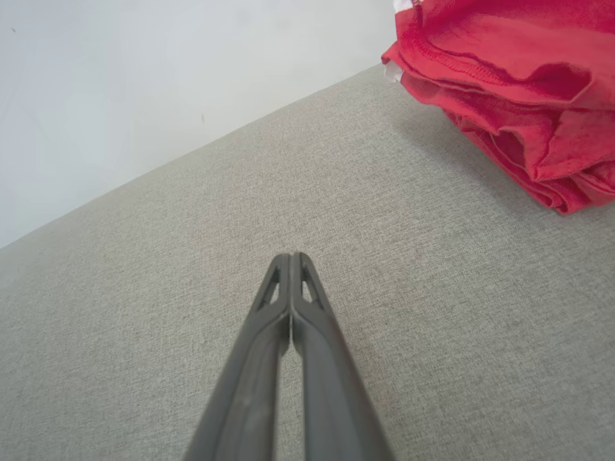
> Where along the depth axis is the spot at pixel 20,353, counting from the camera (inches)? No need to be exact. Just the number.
9
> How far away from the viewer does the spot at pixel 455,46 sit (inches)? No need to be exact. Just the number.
7
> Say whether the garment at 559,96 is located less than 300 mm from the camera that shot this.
Yes
